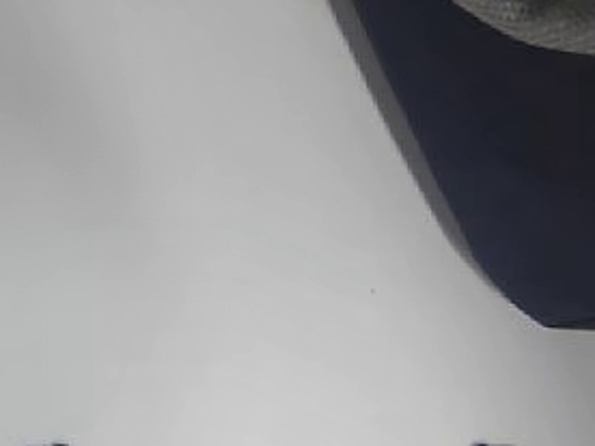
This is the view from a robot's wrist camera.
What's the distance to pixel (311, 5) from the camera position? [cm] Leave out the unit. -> 38.2
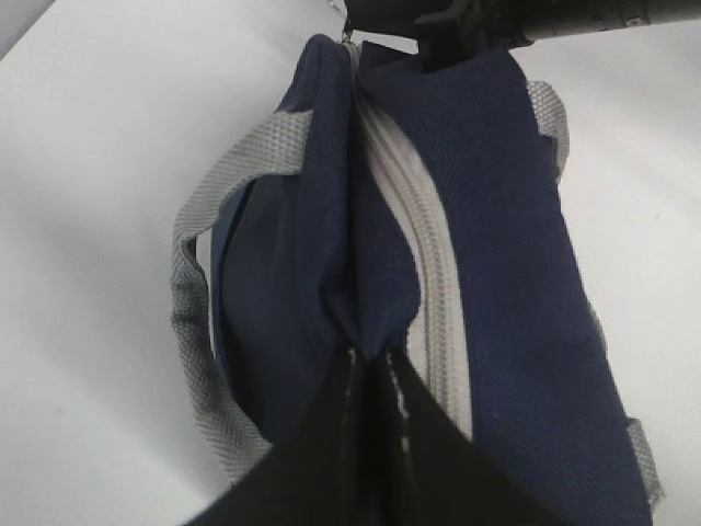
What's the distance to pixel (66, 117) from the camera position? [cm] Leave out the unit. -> 39.1
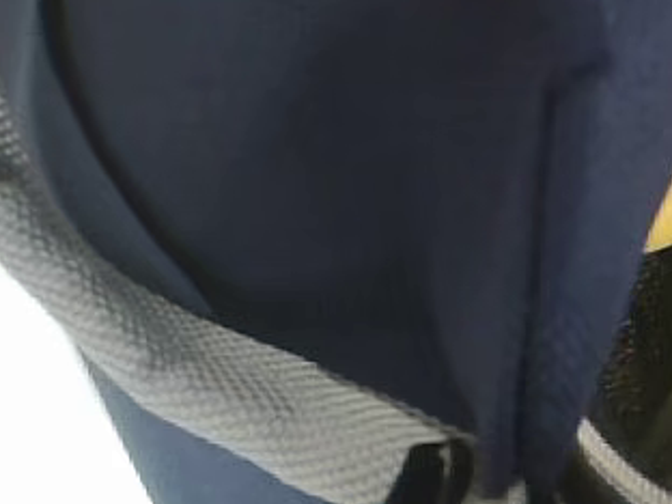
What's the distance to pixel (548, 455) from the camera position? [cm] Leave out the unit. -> 10.0
